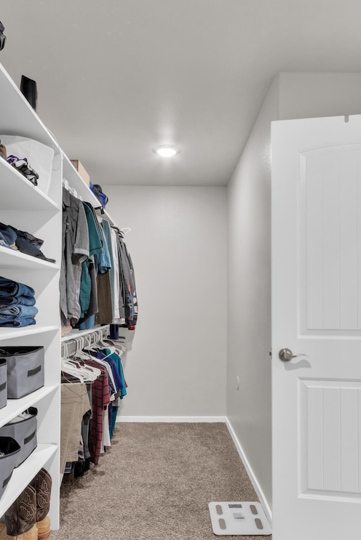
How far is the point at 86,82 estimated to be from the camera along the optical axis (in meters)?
2.63

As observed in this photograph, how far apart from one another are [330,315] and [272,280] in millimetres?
321

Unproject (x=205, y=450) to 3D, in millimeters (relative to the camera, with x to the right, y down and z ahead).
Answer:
(207, 1497, 3689)

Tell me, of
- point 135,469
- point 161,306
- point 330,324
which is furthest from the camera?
point 161,306

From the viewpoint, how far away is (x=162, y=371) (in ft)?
15.6

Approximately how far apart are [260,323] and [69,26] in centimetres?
197

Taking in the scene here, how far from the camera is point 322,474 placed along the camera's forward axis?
6.94ft

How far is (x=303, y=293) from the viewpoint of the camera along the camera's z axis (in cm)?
221

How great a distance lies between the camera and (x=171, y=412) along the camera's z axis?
15.4ft

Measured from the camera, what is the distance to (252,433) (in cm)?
310

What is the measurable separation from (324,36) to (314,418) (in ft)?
5.93

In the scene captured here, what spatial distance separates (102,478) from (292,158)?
93.7 inches

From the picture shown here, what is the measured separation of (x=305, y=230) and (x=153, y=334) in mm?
2835

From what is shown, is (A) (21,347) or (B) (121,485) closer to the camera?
(A) (21,347)

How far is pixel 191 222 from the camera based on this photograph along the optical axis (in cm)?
488

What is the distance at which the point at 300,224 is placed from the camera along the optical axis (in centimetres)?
223

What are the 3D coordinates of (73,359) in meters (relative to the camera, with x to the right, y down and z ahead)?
(-0.74, 0.62, 3.08)

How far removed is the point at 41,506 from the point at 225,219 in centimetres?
340

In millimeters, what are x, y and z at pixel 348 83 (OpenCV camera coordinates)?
(906, -1004, 2490)

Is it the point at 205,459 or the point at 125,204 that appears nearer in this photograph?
the point at 205,459

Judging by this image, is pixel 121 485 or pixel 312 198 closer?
pixel 312 198

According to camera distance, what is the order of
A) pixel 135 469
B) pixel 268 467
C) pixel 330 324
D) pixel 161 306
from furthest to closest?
pixel 161 306, pixel 135 469, pixel 268 467, pixel 330 324

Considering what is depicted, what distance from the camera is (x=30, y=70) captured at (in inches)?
98.5
